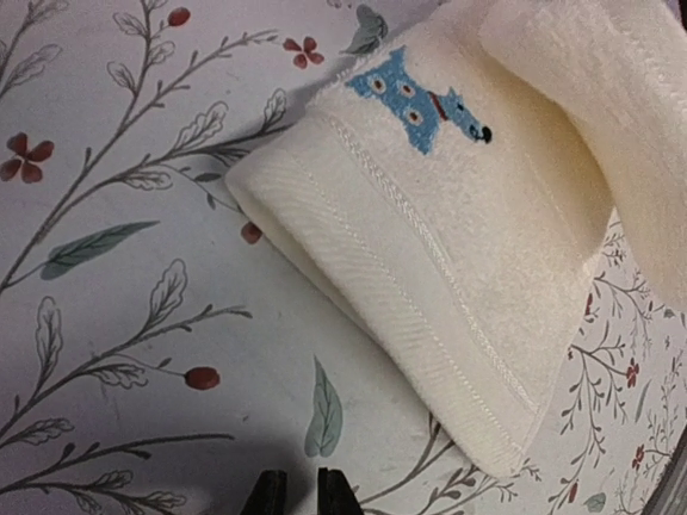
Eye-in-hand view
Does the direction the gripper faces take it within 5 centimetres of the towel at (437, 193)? Nope.
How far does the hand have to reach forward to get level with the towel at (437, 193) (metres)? 0.043 metres more.
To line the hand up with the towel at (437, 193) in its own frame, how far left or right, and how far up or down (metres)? Shift 0.037 metres to the right and 0.063 metres up.
